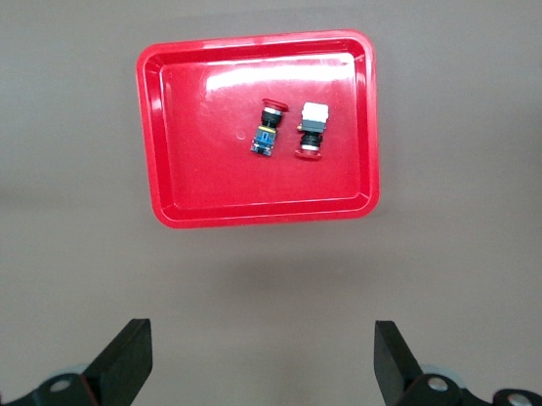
**How far would my fingertips travel in a straight line to get to the red tray seen at 163,191, in m?**
0.434 metres

